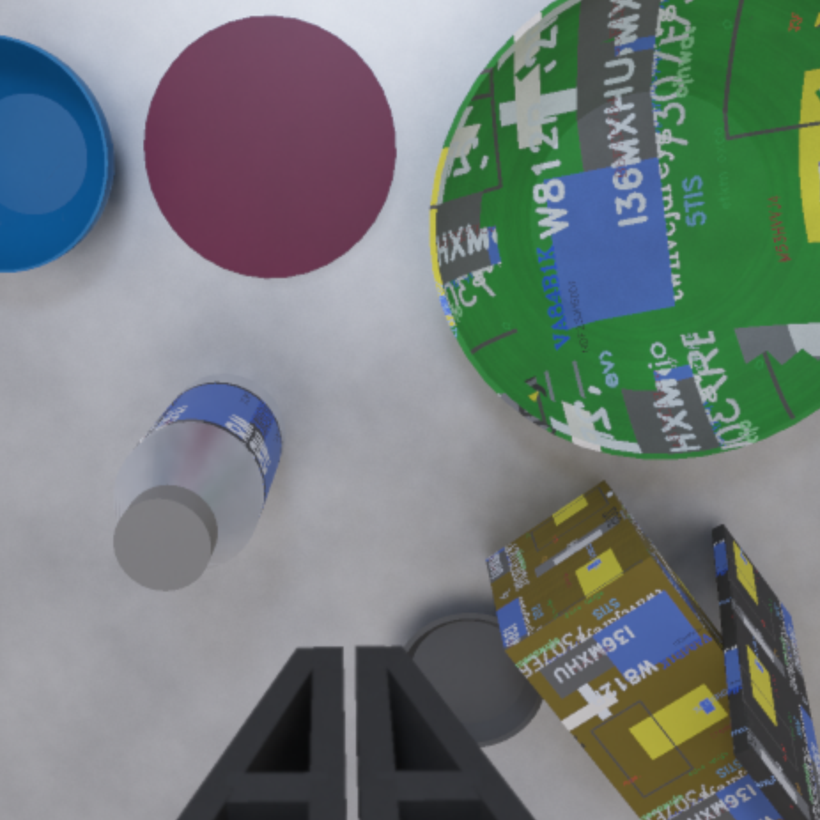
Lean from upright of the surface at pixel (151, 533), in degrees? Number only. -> 90
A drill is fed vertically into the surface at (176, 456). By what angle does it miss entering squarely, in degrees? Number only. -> 64
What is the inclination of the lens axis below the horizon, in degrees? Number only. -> 75
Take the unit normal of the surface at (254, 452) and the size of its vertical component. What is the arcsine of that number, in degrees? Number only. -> 0
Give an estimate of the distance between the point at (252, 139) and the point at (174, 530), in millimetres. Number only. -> 165
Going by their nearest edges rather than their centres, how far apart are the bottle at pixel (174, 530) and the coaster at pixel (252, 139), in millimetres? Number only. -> 41
